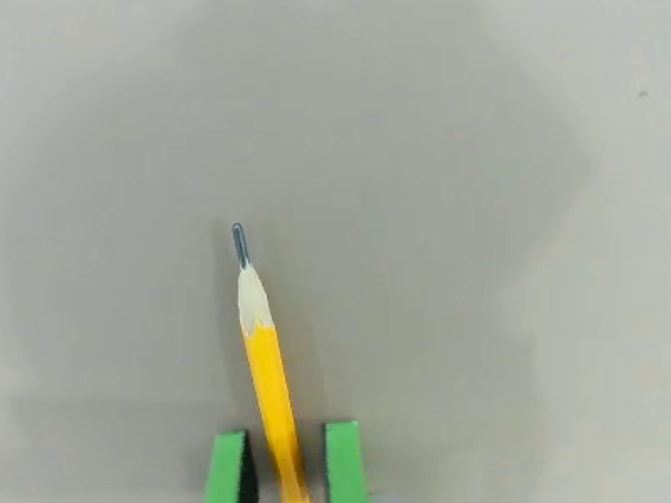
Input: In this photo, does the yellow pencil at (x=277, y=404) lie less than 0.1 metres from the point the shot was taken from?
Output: no
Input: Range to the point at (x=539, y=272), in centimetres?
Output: approx. 14.4 centimetres
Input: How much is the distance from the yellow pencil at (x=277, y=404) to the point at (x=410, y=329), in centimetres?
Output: approx. 3.7 centimetres
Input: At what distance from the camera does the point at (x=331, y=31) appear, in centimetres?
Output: approx. 12.2 centimetres
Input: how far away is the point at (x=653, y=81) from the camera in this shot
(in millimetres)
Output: approx. 129 millimetres
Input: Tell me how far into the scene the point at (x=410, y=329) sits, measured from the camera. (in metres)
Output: approx. 0.147 metres
